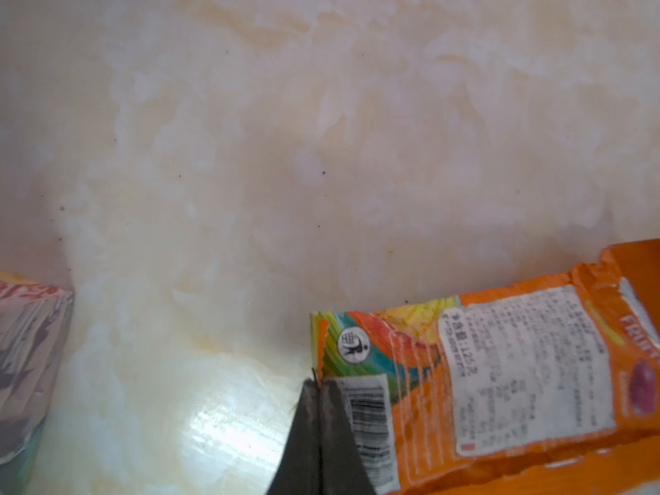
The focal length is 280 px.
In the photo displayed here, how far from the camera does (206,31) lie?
0.110 m

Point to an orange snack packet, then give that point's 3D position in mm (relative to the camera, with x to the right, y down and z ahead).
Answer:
(513, 376), at (60, 39, 95)

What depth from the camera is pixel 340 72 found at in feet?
0.384

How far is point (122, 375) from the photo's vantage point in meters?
0.114

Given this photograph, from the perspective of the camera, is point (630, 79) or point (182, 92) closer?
point (182, 92)

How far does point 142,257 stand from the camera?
112 mm

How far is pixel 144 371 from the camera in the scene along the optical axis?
0.115 metres

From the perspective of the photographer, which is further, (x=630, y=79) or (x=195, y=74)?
(x=630, y=79)

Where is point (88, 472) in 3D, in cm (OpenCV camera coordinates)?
(-10.0, 8.7, 11.4)

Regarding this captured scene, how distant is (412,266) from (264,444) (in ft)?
0.317

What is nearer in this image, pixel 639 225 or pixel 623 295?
pixel 623 295

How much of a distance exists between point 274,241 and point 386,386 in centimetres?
6.6

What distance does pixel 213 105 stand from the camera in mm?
112

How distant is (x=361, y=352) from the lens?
9.5 cm

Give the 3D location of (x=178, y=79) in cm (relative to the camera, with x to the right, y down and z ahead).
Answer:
(-6.3, -6.5, 11.0)

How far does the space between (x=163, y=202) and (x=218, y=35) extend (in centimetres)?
6.9

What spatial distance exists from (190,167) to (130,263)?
4.5 cm

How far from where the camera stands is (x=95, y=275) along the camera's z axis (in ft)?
0.363
